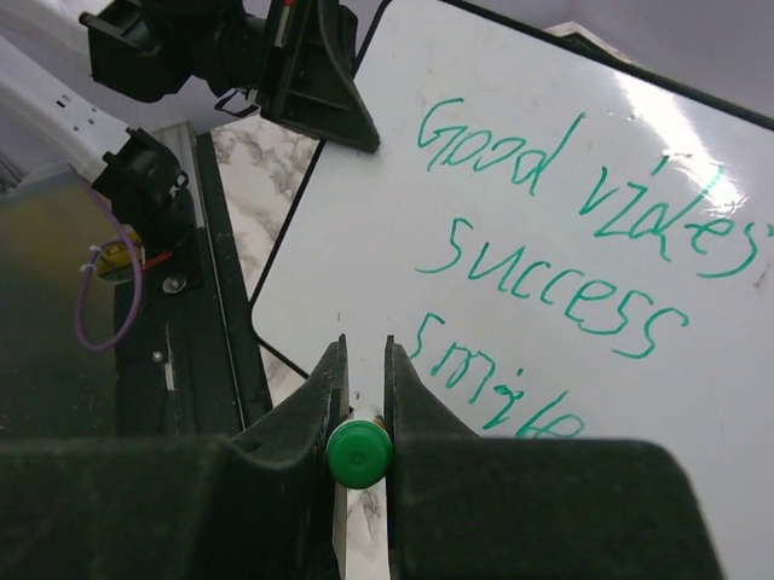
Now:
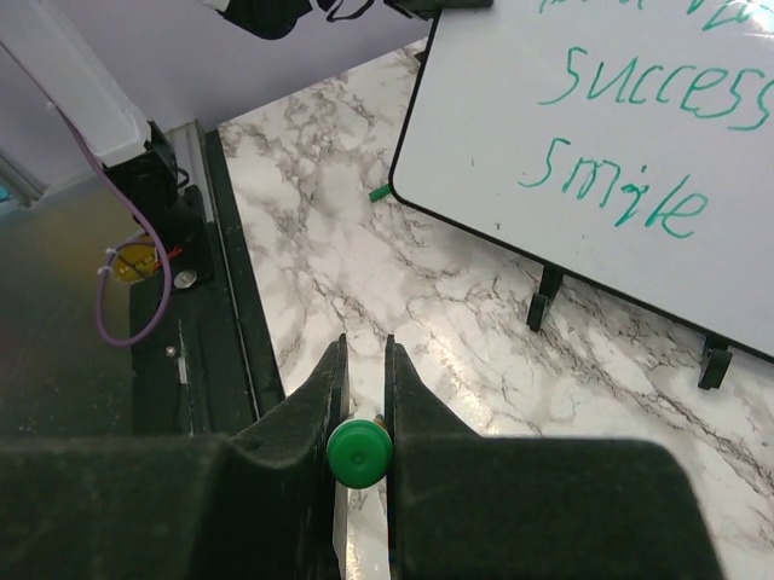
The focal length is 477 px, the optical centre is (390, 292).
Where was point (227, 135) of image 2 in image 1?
[221, 141]
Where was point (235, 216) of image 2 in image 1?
[226, 224]
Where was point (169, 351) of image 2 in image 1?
[156, 356]
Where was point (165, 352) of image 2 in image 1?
[151, 356]
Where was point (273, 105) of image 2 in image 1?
hidden
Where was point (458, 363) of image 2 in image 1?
hidden
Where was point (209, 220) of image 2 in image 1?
[200, 225]
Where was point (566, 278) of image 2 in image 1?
hidden
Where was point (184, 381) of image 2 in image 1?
[170, 387]
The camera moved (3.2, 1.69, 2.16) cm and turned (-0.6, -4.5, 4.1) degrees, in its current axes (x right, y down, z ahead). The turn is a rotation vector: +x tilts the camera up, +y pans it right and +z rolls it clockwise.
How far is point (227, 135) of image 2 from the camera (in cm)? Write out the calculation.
Same point in image 1: (221, 141)
Lens distortion: small
Corrected for the turn = (221, 141) rotated by (0.6, 4.5, -4.1) degrees = (251, 150)
Parallax in x = 251 − 227 = 24 px
Pixels from centre = 251 − 390 = -139 px
Depth = (focal length × move right − pixels from centre × move ahead) ÷ parallax = (477 × 3.2 − (-139) × 2.16) ÷ 24 = (1526.4 − (-300.24)) ÷ 24 = 1826.64 ÷ 24 = 76.1 cm
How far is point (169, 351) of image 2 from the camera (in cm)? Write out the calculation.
Same point in image 1: (156, 356)
Lens distortion: small
Corrected for the turn = (156, 356) rotated by (0.6, 4.5, -4.1) degrees = (206, 364)
Parallax in x = 206 − 169 = 37 px
Pixels from centre = 206 − 390 = -184 px
Depth = (focal length × move right − pixels from centre × move ahead) ÷ parallax = (477 × 3.2 − (-184) × 2.16) ÷ 37 = (1526.4 − (-397.44)) ÷ 37 = 1923.84 ÷ 37 = 52.0 cm
